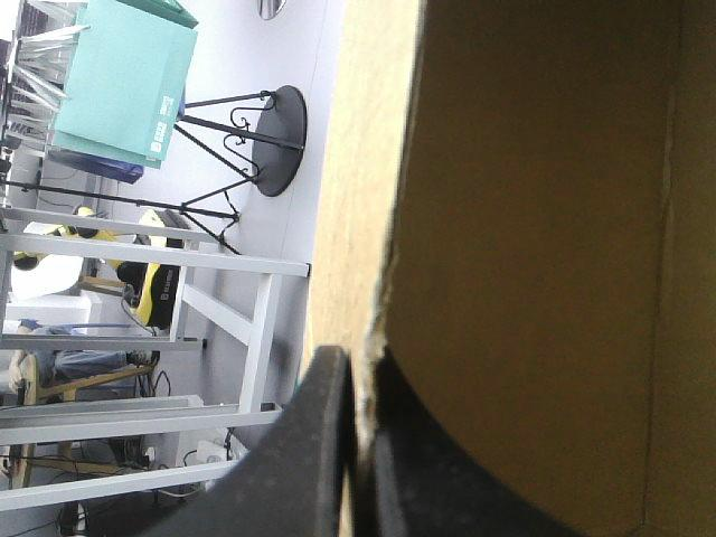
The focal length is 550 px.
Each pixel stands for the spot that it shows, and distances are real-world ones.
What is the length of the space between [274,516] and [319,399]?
31 millimetres

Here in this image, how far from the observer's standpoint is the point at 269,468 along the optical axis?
73 millimetres

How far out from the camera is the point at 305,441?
0.261 ft

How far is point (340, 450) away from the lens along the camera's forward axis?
3.31 inches

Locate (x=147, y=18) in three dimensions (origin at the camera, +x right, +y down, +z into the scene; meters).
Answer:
(-0.747, -0.807, 2.022)

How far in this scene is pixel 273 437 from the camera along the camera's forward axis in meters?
0.08

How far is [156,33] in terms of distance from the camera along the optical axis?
2.05m

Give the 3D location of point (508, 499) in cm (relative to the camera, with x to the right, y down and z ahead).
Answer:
(1.8, 3.0, 6.5)

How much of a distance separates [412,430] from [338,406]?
14 millimetres

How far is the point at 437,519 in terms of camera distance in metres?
0.06

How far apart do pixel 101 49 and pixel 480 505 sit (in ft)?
7.36

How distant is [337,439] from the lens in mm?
82

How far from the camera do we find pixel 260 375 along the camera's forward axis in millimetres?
2701

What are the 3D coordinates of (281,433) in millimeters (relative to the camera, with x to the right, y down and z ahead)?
(-11, 28, 82)

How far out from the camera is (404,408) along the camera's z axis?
0.292 ft
